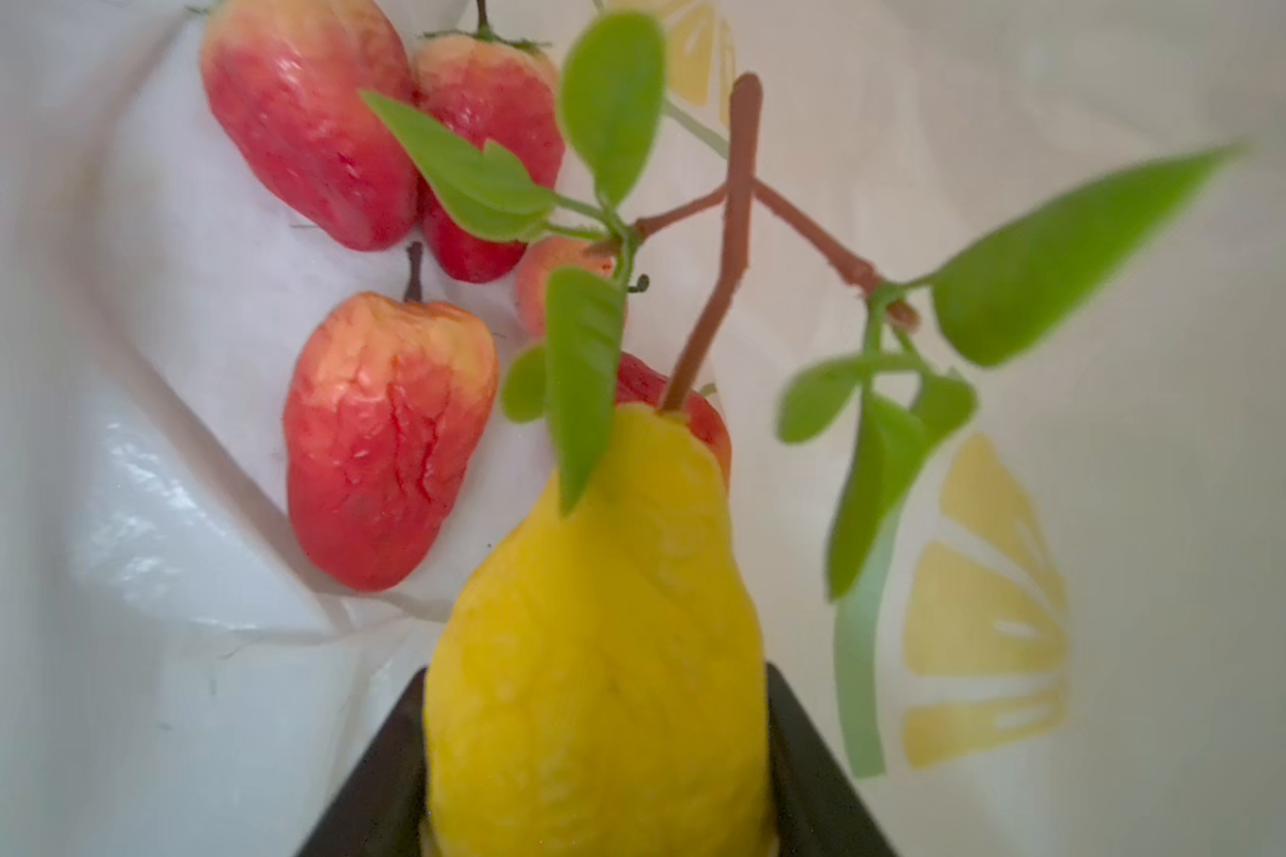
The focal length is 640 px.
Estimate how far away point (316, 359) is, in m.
0.157
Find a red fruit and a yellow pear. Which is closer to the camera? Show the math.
Red fruit: pixel (389, 399), depth ≈ 15.6 cm
Yellow pear: pixel (597, 735), depth ≈ 6.6 cm
Depths: 6.6 < 15.6
Answer: yellow pear
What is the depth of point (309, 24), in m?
0.155
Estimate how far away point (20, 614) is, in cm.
13.6
